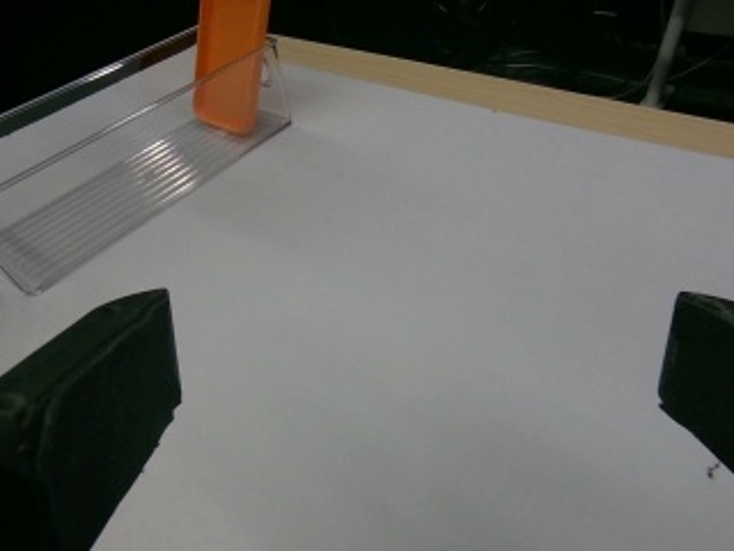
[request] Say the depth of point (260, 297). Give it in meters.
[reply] 0.300
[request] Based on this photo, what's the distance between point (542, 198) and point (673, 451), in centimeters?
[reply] 17.7
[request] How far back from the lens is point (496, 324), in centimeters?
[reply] 26.5
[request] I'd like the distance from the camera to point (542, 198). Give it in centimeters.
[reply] 33.3
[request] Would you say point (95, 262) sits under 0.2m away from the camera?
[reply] no
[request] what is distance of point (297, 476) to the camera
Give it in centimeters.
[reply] 22.1
